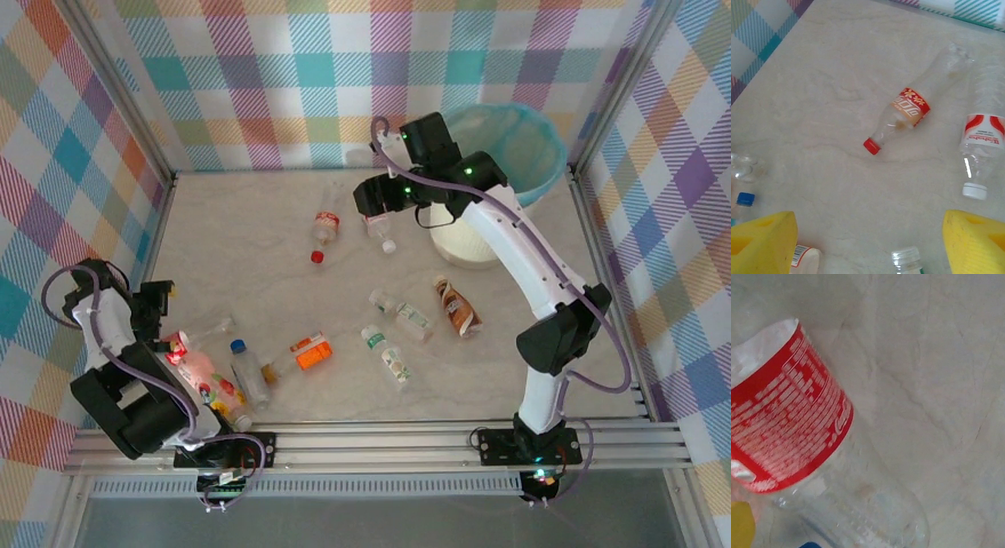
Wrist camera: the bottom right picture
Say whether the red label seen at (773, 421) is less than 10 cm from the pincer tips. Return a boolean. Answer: true
